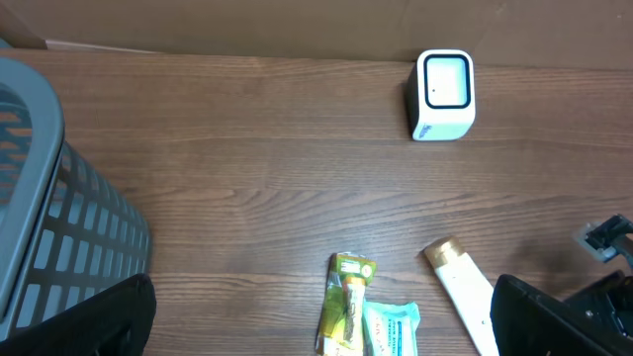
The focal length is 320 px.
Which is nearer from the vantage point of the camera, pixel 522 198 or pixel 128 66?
pixel 522 198

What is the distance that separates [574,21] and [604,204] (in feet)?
0.981

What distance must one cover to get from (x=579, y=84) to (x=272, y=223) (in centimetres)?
62.1

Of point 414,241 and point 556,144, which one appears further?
point 556,144

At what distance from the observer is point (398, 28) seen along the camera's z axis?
0.529m

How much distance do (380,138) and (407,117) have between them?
0.220ft

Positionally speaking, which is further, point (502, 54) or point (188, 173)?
point (502, 54)

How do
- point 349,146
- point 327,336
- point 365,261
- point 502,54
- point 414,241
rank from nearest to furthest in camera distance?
1. point 327,336
2. point 365,261
3. point 414,241
4. point 349,146
5. point 502,54

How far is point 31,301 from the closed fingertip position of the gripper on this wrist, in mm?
225

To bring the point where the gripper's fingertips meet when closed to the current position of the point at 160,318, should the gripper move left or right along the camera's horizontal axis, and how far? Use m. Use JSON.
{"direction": "left", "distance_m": 0.042}

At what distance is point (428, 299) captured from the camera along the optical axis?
44.8cm

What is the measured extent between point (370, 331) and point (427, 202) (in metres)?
0.212

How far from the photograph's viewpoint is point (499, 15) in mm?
503

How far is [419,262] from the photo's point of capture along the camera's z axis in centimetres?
46.5

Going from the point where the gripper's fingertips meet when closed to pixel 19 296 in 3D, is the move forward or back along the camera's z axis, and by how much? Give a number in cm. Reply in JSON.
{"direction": "forward", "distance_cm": 8.8}

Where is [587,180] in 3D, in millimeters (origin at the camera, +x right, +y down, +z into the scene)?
(447, 2, 528)

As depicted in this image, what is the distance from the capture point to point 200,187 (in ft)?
1.594

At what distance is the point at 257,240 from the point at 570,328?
0.427m

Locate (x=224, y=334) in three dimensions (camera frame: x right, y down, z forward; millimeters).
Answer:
(-124, 204, 418)

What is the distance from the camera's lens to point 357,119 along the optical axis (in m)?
0.544

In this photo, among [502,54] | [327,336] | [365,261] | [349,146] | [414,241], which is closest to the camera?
[327,336]

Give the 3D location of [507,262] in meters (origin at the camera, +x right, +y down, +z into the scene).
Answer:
(0.280, 0.123, 0.472)

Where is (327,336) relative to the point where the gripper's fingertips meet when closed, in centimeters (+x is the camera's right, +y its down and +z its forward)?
(1.2, 16.2, 30.2)

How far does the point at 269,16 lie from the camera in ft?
1.689

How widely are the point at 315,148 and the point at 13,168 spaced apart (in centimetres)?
37.1

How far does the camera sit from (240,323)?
42.4 centimetres

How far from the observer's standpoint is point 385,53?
0.583 metres
